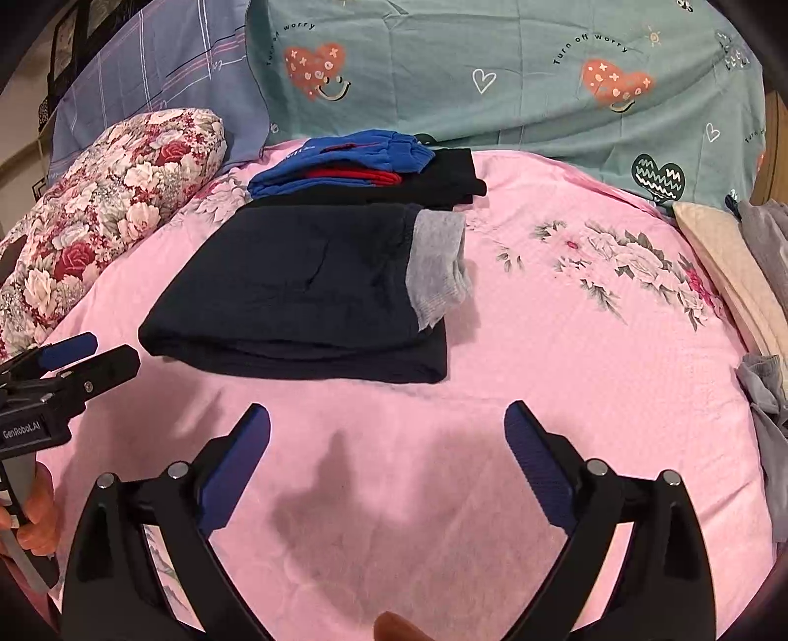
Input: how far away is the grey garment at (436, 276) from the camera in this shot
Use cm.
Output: 17.3 centimeters from the camera.
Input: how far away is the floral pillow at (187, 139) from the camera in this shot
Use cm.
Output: 41.7 centimeters from the camera.
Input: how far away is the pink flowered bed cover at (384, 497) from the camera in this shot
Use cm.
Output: 14.2 centimeters from the camera.
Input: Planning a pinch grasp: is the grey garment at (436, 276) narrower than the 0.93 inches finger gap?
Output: No.
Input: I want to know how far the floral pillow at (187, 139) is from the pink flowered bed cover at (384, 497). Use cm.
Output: It's about 66.2 centimeters.
